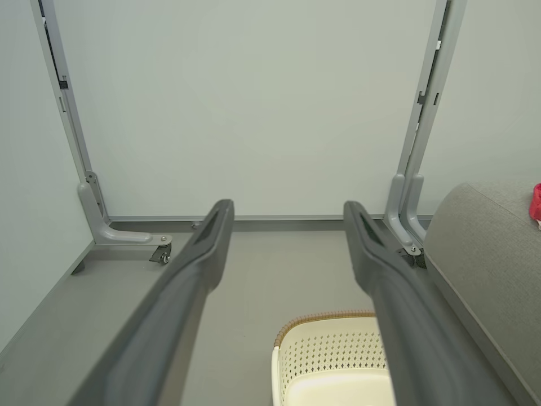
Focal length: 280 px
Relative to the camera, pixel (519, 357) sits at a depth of 0.434 meters.
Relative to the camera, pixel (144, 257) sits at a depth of 0.860 meters.
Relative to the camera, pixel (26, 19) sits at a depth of 0.549 meters.
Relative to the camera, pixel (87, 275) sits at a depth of 0.801 meters.
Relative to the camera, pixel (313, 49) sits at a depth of 0.746 meters.
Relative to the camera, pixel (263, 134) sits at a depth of 0.841 meters.
